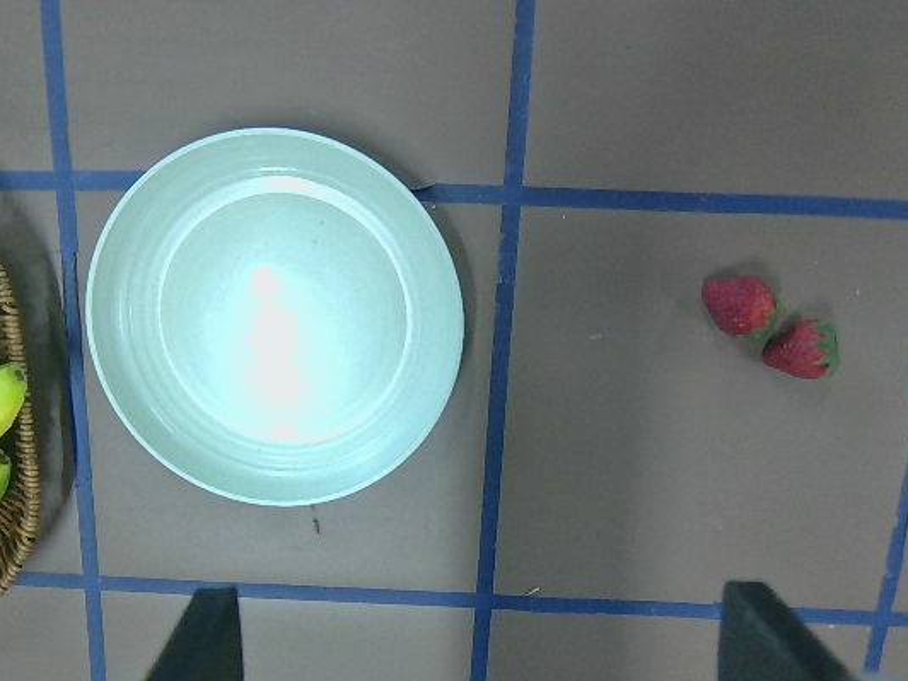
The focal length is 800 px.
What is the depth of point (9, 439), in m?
0.43
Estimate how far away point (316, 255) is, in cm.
42.3
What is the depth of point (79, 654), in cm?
49.9
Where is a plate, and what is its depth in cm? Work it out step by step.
Location: (277, 314)
Edge pixels: (137, 180), (410, 452)
Apparent size = sqrt((410 - 137)**2 + (452 - 180)**2) = 385 px
Physical size ~ 19.7 cm
Distance from the camera = focal length * physical size / apparent size = 800 * 19.7 / 385 = 40.9 cm
